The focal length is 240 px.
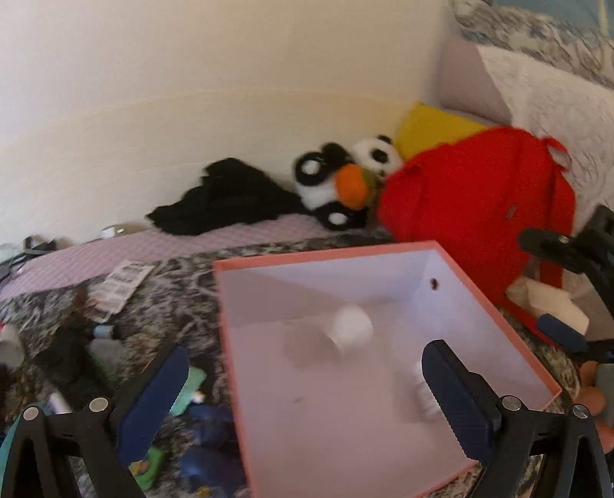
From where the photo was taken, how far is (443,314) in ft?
1.261

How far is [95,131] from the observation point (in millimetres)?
442

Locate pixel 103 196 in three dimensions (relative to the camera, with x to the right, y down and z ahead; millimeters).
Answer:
(-537, -160, 541)

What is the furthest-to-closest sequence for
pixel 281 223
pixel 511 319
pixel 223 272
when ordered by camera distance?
pixel 281 223, pixel 511 319, pixel 223 272

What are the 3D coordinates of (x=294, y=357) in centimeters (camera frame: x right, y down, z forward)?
(-1.3, 15.2, 36.8)

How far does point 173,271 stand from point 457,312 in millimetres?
529

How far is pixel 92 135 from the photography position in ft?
1.454

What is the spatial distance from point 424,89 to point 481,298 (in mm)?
779

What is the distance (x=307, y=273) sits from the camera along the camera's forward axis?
1.159ft

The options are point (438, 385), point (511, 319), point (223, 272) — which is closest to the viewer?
point (438, 385)

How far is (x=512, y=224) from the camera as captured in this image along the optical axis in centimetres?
41.6

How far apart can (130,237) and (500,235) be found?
2.896 ft

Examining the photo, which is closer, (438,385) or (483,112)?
(438,385)

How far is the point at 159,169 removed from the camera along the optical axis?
580mm

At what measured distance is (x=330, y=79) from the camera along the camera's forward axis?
605 millimetres

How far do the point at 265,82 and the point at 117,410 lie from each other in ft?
2.301

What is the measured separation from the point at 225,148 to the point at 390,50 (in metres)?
0.595

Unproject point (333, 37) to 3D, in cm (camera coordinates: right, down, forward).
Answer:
(8.3, -59.7, 52.6)

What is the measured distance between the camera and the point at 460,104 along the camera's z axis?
0.596m

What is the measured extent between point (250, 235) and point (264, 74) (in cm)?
41.8

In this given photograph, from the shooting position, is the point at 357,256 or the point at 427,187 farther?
the point at 427,187

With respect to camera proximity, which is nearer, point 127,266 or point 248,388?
point 248,388

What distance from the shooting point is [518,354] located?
23.3cm
